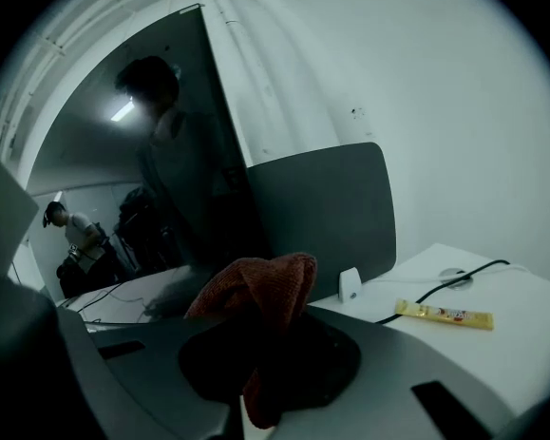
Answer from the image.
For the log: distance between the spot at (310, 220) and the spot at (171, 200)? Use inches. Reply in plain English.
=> distance from the spot at (310, 220) to the spot at (171, 200) is roughly 6.6 in
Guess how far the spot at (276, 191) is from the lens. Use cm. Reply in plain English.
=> The spot at (276, 191) has a depth from the camera of 19.6 cm.
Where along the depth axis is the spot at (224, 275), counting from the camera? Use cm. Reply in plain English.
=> The depth of the spot at (224, 275) is 9.4 cm.
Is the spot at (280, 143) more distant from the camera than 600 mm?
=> no
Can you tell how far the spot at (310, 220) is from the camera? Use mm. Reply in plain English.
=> The estimated depth of the spot at (310, 220) from the camera is 203 mm.
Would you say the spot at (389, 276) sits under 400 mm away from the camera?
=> yes
